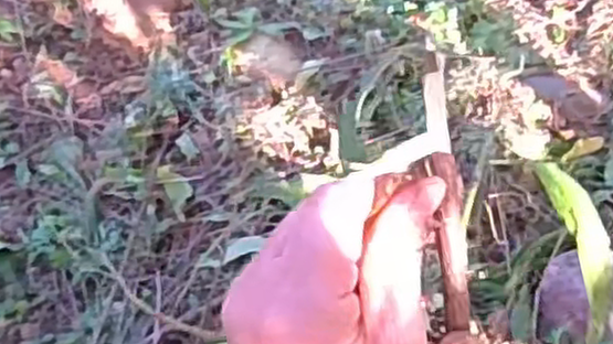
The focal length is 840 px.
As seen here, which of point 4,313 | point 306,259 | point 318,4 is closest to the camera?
point 306,259

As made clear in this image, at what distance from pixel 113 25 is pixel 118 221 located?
13.01 inches

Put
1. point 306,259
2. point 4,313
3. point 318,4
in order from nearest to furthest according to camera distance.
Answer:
point 306,259 → point 4,313 → point 318,4

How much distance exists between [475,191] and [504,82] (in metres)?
0.17

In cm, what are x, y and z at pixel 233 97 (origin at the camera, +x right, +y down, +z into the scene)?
(-9.9, -10.2, 115.2)

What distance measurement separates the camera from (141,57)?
1.25 meters

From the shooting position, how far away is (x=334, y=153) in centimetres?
109.3

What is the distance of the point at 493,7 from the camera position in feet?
3.93

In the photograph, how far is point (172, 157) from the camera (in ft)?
3.72

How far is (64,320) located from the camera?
3.595 feet

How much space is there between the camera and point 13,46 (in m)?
1.26

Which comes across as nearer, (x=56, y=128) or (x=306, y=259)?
(x=306, y=259)

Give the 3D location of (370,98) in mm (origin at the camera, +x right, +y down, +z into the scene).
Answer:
(86, -98, 1117)

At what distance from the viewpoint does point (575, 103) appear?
3.567 ft

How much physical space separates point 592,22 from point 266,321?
103.0 centimetres

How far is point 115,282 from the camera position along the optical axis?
1.06m

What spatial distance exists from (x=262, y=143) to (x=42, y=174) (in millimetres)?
317

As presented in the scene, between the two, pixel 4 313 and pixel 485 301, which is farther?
pixel 4 313

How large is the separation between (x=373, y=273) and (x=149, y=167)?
2.863 feet

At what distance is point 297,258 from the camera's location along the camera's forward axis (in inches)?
10.77

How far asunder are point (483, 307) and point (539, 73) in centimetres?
34.7

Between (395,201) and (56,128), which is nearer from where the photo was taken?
(395,201)

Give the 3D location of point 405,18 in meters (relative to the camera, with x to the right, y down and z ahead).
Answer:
(0.141, -0.218, 1.181)
